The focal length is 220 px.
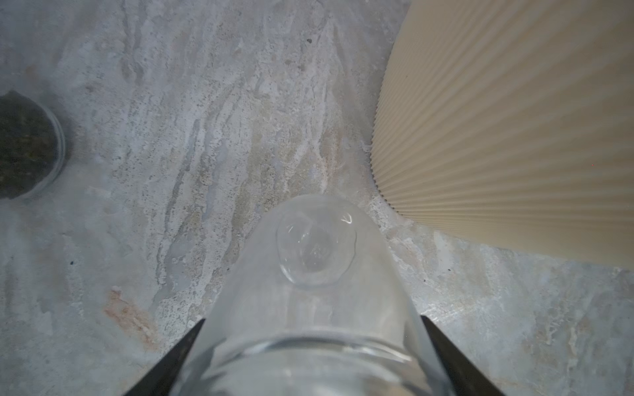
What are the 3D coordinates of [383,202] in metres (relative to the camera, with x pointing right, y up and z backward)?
(0.062, 0.000, -0.195)

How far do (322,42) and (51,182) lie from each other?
0.254 metres

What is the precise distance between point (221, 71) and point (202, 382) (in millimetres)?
209

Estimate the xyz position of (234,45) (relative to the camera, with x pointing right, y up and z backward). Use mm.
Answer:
(-70, 132, -199)

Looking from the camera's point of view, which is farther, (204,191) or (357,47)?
(357,47)

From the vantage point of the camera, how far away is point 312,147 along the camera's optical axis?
19.5 centimetres

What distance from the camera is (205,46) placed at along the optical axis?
0.646 feet

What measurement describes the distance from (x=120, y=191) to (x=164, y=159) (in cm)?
4.2

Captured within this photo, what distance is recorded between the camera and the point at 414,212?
17.0cm

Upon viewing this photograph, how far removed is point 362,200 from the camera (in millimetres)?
194

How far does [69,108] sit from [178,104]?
8.8 cm

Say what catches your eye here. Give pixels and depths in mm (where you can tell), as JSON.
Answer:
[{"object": "table", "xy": [172, 137], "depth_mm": 188}, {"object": "empty glass jar", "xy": [316, 261]}]

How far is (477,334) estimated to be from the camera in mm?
192

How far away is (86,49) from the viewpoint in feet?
0.625

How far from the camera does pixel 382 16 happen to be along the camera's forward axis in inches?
8.32

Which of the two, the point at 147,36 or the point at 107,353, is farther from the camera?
the point at 147,36

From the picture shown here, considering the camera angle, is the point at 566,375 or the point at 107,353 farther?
the point at 566,375

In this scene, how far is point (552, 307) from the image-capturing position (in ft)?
0.650
